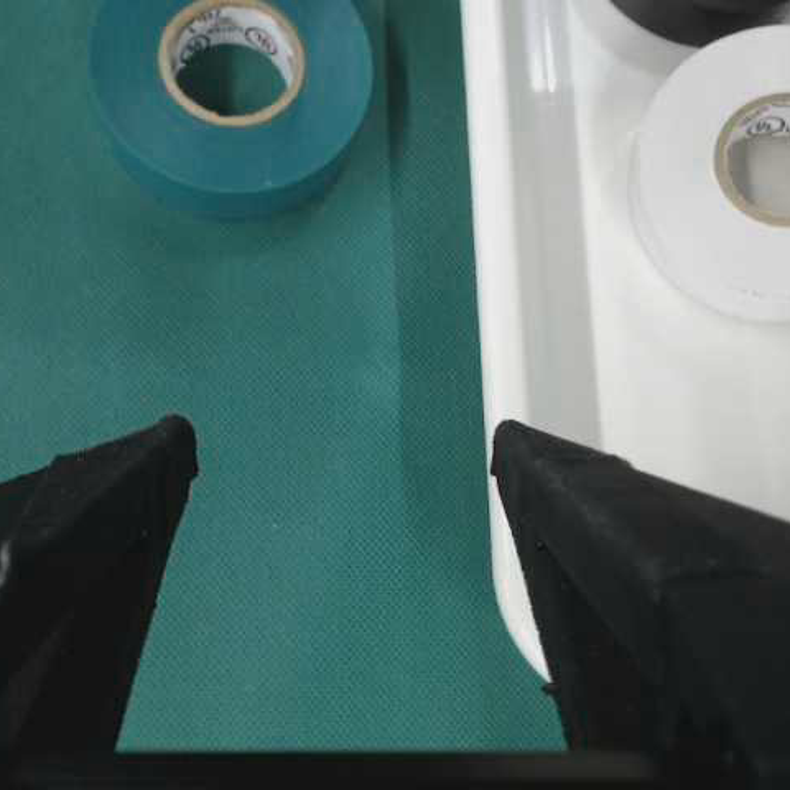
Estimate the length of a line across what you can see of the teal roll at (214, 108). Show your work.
Physical span ≈ 6.7 cm
Edge pixels: (101, 108), (367, 108)
Span in the image = 367 - 101 = 266 px
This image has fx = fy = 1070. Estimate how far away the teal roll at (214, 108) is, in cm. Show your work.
Depth = focal length · physical span / span in the image = 1070 · 6.7 / 266 = 27.0 cm
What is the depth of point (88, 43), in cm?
28.7
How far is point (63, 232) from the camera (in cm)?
27.5
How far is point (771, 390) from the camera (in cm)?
29.1
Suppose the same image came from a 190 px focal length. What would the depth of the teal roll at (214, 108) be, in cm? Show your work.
Depth = focal length · physical span / span in the image = 190 · 6.7 / 266 = 4.8 cm
